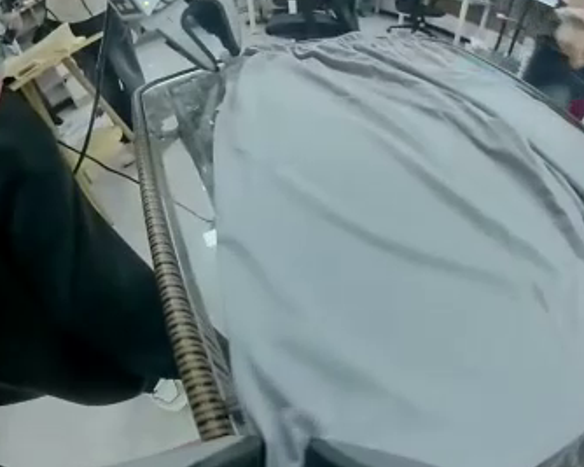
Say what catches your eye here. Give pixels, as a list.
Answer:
- pants (427, 247)

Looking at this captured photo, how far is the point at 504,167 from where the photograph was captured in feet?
0.794

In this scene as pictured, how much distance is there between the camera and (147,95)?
1.144 ft

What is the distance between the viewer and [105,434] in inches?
24.01

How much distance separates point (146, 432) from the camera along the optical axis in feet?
1.970
